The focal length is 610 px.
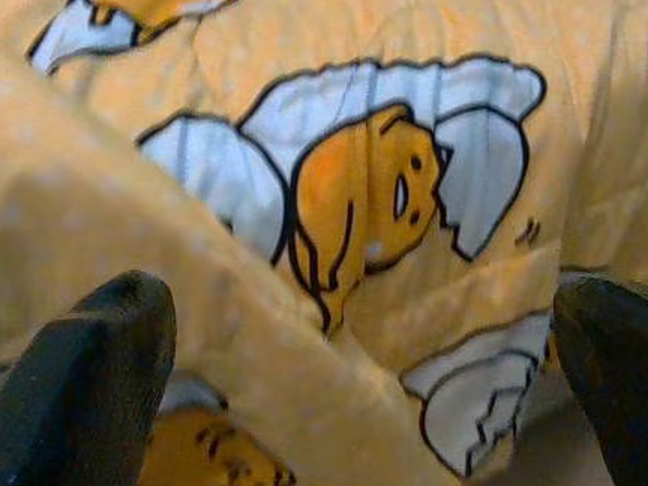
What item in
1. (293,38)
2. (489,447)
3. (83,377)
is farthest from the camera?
(489,447)

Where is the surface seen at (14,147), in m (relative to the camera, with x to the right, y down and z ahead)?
(-0.154, -0.047, 0.301)

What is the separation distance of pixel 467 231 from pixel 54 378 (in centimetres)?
42.2

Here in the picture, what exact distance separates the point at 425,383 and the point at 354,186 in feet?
0.66

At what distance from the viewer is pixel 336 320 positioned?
16.21 inches

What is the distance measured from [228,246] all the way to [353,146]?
4.70 inches

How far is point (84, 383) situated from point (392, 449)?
373 mm

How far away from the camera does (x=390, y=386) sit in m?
0.42

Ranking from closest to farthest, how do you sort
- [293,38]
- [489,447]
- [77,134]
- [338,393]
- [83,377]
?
[83,377] → [77,134] → [338,393] → [293,38] → [489,447]

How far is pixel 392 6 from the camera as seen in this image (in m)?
0.49

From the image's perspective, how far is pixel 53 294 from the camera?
1.061 feet

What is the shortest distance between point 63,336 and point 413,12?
0.47 metres

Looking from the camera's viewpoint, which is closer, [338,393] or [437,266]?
[338,393]

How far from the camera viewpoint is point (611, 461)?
0.09 meters

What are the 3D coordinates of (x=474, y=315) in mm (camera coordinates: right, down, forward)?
(121, 59, 493)

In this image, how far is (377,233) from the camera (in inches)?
16.74

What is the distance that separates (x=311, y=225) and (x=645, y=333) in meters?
0.32

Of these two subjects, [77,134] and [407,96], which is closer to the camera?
[77,134]

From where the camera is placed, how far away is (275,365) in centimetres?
35.8

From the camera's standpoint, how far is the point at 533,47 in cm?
48.1

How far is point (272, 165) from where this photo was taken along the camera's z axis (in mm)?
387

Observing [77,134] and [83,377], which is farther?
[77,134]

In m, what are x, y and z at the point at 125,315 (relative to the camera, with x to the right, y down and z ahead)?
(-0.027, 0.010, 0.082)
